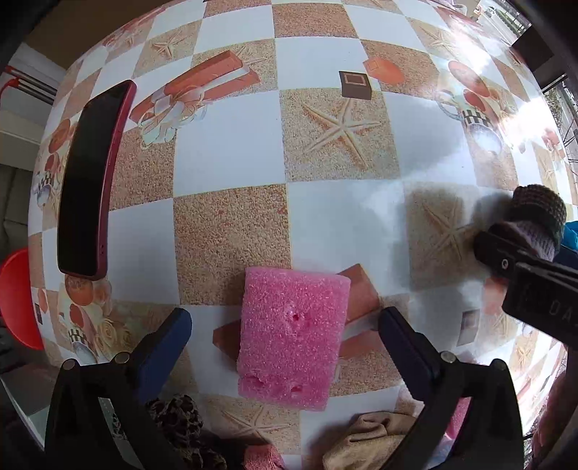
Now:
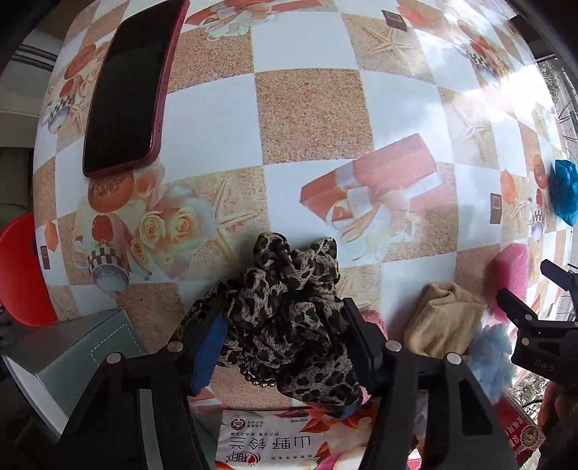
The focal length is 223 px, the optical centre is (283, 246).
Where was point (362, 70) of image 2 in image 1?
[290, 183]
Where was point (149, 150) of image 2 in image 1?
[96, 271]
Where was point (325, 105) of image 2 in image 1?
[238, 240]
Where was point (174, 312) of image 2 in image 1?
hidden
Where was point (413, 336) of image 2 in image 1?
[329, 459]
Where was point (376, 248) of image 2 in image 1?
hidden
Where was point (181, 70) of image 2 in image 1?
[119, 185]
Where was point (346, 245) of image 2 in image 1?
hidden
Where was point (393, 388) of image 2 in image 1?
on the gripper
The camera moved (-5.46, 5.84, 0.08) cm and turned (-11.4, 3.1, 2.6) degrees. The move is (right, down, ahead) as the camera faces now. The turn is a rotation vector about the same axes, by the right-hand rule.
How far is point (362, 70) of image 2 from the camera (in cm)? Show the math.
In image 1: (290, 183)
Lens distortion: too large to triangulate
Depth by eye ~ 10.3 cm
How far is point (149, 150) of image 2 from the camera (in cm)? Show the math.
In image 1: (96, 271)
Lens distortion: too large to triangulate
Depth by eye ~ 10.7 cm
